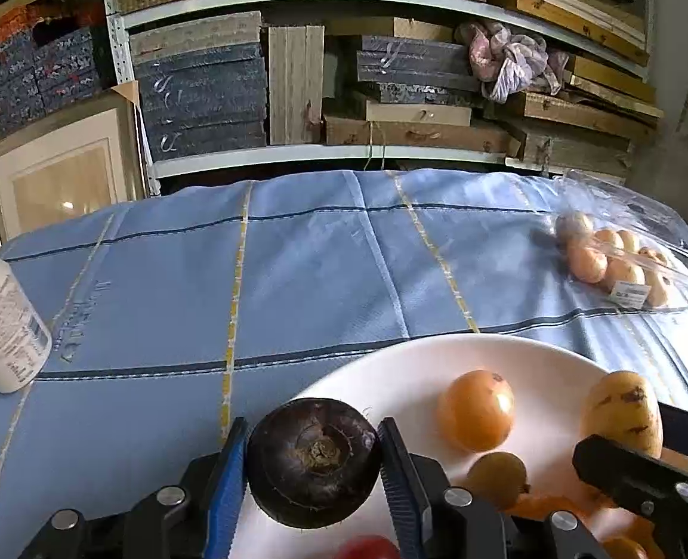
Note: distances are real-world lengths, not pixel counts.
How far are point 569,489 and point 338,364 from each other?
0.497ft

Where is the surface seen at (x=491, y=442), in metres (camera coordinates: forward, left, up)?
(0.145, -0.069, -0.071)

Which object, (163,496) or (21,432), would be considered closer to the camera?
(163,496)

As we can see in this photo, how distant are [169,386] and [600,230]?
39.5 centimetres

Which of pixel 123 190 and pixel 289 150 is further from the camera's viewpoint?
pixel 289 150

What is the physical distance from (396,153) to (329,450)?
114.5cm

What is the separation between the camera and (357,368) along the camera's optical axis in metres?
0.163

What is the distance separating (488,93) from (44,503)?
49.99 inches

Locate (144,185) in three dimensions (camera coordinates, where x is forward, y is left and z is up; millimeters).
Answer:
(983, 599, 308)

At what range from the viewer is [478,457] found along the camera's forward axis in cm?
15.5

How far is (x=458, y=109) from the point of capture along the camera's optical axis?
1.084 meters

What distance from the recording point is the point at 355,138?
1.110 meters

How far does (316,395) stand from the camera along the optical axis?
15.1cm

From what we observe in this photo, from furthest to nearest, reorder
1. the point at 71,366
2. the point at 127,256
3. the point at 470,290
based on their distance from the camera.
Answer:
the point at 127,256 → the point at 470,290 → the point at 71,366

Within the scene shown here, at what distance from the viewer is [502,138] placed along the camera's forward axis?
115.4 centimetres

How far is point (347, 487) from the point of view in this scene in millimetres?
95

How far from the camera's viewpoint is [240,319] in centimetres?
23.9

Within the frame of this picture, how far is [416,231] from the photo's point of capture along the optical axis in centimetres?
33.0

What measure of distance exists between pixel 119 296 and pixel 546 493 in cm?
32.0

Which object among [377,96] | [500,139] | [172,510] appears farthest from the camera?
[500,139]

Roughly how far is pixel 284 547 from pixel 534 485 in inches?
4.90

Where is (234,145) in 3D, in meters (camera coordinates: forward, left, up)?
(1.096, 0.342, 0.443)

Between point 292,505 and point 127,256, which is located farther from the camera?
point 127,256
